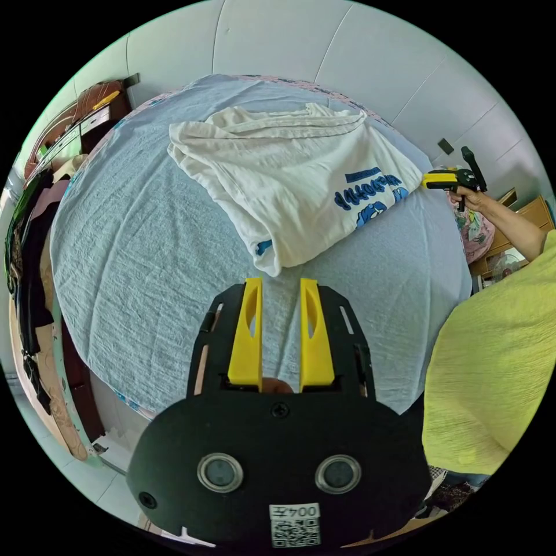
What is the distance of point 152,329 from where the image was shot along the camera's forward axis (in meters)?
0.146

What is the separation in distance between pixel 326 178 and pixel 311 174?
0.085 feet

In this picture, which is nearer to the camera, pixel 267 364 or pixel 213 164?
pixel 267 364

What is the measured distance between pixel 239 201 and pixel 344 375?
0.639 feet

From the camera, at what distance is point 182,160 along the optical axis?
182 millimetres

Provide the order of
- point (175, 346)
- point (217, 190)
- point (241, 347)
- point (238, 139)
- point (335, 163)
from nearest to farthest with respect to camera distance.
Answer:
point (241, 347) → point (175, 346) → point (217, 190) → point (238, 139) → point (335, 163)

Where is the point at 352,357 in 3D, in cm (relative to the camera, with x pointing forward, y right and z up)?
(6.8, 3.4, -3.5)

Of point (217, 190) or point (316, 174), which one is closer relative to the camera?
point (217, 190)

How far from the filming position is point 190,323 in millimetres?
157

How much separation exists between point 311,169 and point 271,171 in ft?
0.219

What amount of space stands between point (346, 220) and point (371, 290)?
107 millimetres

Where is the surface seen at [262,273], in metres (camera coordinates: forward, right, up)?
(0.183, -0.020, 0.011)

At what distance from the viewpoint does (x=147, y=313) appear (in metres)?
0.148

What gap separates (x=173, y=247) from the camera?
0.169 metres

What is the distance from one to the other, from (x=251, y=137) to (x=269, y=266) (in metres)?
0.242

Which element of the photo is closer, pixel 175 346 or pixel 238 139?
pixel 175 346

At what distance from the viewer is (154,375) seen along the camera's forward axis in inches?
5.30

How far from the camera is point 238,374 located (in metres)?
0.061

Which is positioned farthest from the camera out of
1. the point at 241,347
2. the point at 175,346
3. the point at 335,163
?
the point at 335,163

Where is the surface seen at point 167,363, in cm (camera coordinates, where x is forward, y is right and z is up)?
(14.1, -12.4, -8.8)

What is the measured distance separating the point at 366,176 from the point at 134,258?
408 millimetres

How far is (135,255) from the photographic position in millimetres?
156

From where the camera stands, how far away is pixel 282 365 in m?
0.166
